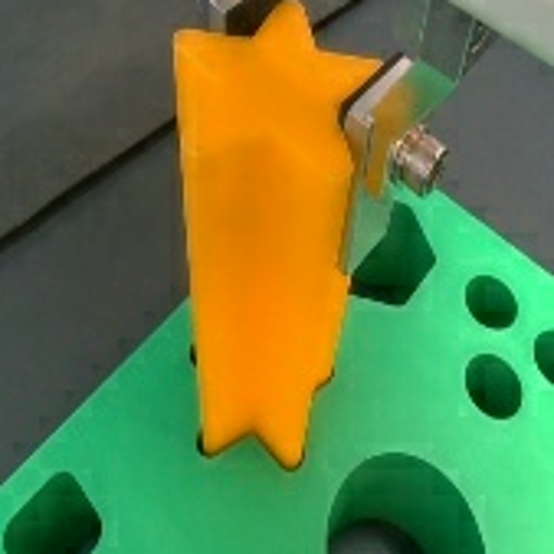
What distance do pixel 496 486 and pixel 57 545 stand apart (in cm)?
16.4

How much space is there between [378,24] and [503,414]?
0.29 metres

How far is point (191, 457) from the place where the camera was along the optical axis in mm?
183

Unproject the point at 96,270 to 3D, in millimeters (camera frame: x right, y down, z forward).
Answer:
(-102, -3, 288)

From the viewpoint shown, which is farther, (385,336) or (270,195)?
(385,336)

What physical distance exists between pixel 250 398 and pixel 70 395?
0.396 ft

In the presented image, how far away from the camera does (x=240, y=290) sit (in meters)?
0.15

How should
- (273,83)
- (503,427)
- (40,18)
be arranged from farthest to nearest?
(40,18) → (503,427) → (273,83)

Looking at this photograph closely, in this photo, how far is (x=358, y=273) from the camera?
0.916 feet

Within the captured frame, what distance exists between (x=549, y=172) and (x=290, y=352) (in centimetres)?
25.7

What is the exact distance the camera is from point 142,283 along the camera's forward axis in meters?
0.28

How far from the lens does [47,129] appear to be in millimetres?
309

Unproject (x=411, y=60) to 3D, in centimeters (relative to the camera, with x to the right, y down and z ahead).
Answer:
(2.9, -3.5, 11.1)

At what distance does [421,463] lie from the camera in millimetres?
186

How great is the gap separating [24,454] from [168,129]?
0.614 ft

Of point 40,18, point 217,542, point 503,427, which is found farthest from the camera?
point 40,18

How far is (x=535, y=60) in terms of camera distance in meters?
0.40

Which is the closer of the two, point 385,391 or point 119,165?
point 385,391

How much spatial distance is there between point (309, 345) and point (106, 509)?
8.4 cm

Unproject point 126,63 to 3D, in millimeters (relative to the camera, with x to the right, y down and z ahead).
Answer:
(-99, -105, 336)

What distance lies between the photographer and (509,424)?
0.630 ft

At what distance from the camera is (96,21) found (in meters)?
0.32
